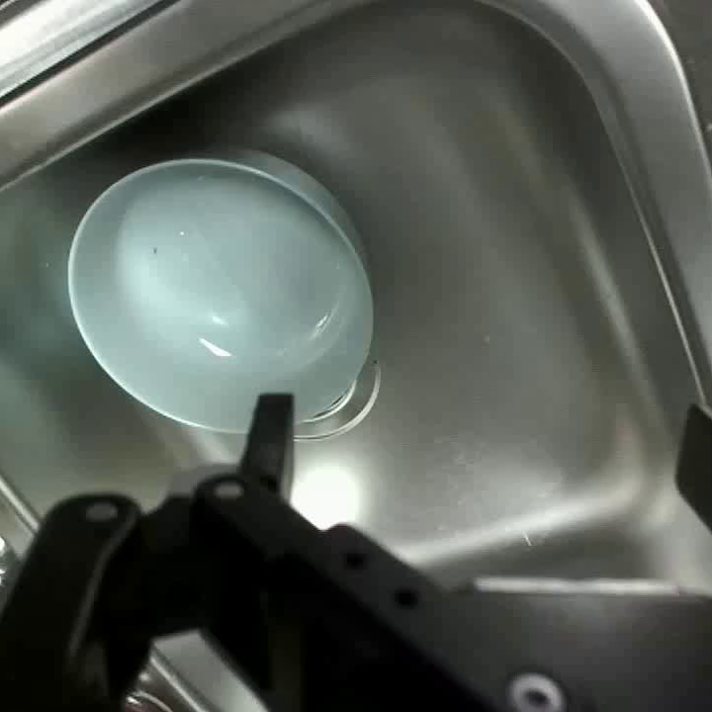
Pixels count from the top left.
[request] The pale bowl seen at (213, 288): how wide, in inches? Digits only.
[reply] 7.1
